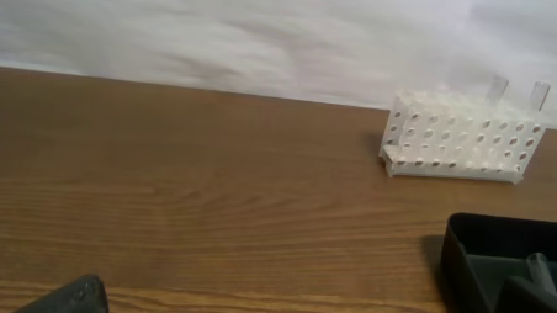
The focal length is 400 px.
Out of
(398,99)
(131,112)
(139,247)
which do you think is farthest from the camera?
(131,112)

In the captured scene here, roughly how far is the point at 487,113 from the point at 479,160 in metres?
0.060

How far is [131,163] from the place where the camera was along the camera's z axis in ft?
1.438

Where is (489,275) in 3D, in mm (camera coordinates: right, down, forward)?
(190, 107, 348)

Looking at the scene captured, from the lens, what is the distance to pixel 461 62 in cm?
60.3

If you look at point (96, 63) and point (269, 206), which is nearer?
point (269, 206)

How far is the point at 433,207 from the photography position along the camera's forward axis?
43.1 centimetres

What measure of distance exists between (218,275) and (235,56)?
0.372 m

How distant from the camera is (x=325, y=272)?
33.4 cm

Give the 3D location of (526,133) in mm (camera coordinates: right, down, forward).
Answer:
(294, -27, 455)

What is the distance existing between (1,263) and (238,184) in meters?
0.211

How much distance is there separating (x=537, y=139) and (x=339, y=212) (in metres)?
0.267

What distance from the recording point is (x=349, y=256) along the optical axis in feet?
1.158

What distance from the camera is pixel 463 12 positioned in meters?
0.564

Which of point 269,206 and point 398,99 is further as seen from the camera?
point 398,99

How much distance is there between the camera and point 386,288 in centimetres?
32.6

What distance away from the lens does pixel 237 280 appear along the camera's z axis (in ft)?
1.043
